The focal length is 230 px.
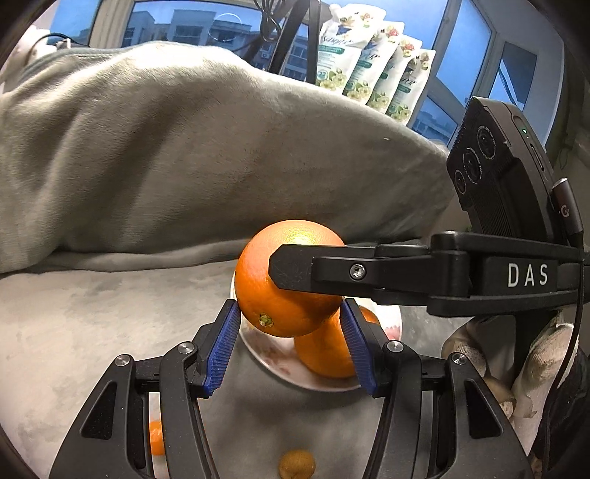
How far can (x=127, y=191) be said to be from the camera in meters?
0.158

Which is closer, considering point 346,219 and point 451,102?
point 346,219

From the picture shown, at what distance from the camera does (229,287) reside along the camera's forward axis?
0.222m

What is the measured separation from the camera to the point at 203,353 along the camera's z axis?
0.074 meters

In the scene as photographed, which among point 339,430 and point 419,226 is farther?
point 419,226

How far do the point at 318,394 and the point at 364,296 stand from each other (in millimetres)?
143

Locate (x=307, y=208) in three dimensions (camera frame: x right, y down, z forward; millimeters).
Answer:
(20, -42, 258)

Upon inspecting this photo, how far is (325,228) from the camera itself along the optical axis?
12.0 centimetres

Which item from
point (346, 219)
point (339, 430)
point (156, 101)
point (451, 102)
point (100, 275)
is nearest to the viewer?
point (156, 101)

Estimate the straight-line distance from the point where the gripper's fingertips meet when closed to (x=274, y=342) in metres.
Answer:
0.065

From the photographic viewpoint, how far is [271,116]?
0.520ft

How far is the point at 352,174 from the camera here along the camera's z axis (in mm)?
245

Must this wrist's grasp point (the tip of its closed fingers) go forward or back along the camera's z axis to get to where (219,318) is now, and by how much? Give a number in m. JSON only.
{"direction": "back", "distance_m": 0.034}

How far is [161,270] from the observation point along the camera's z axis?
0.208 meters

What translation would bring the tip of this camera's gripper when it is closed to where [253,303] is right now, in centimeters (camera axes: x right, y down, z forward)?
(-1.7, -0.8, -3.0)

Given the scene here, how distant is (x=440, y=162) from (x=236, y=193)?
32.0 centimetres

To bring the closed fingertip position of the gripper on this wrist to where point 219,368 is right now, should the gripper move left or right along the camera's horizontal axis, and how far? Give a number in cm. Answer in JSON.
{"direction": "left", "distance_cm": 2.8}

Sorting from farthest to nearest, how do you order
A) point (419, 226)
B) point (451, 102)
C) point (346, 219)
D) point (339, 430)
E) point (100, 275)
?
point (451, 102) > point (419, 226) > point (346, 219) > point (100, 275) > point (339, 430)

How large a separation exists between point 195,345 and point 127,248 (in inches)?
7.37

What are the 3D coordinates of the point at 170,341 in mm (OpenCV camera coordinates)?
(-101, 82, 160)

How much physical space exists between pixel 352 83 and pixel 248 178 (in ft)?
1.090

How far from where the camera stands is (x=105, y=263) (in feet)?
0.591

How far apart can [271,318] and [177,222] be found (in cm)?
15.3

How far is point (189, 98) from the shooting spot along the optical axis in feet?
0.427

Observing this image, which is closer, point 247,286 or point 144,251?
point 247,286

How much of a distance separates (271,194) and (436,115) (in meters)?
1.674

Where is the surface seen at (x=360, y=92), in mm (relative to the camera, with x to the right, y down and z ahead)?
(135, -292, 349)
